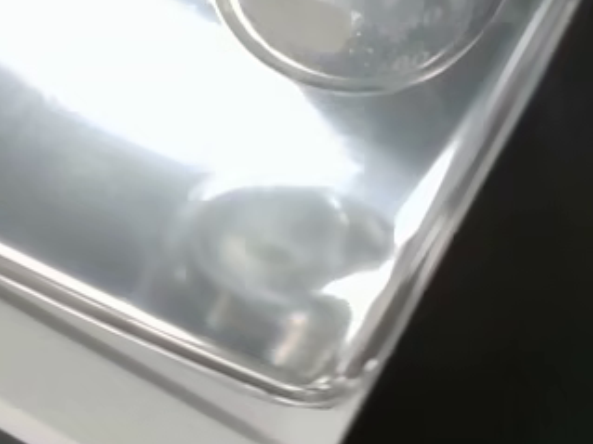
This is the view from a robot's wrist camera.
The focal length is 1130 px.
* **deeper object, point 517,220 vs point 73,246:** point 517,220
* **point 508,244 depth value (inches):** 12.3
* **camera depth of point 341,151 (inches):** 9.1
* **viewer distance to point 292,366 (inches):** 8.0
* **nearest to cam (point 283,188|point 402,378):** point 283,188
